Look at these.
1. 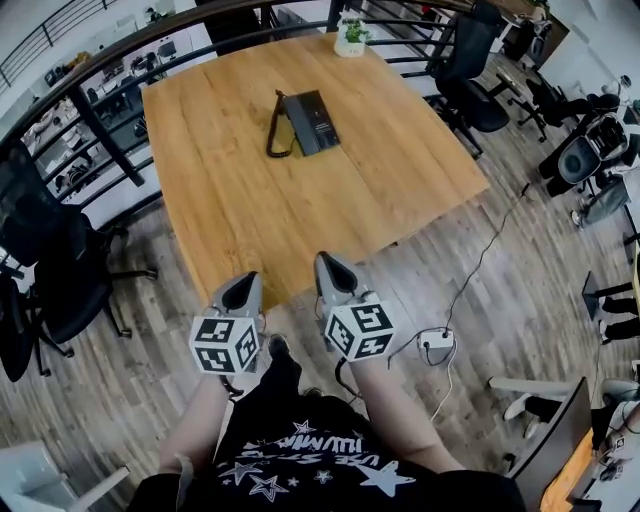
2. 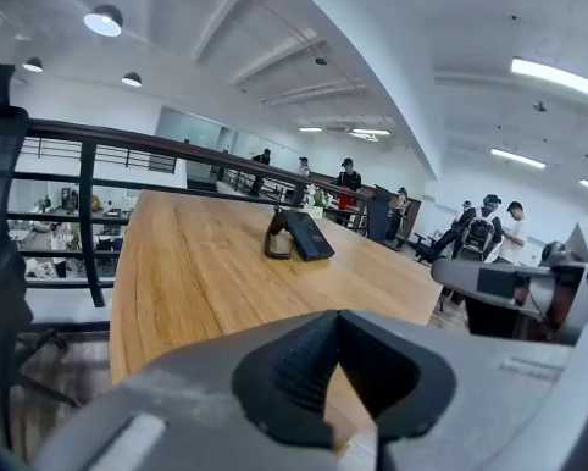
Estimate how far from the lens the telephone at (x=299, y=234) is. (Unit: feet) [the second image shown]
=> 1.8
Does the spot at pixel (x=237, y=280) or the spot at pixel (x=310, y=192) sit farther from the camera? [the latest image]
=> spot at pixel (x=310, y=192)
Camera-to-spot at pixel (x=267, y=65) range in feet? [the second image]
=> 11.3
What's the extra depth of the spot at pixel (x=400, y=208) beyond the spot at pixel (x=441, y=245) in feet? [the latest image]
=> 5.7
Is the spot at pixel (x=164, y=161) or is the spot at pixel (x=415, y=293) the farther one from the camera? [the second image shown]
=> spot at pixel (x=164, y=161)
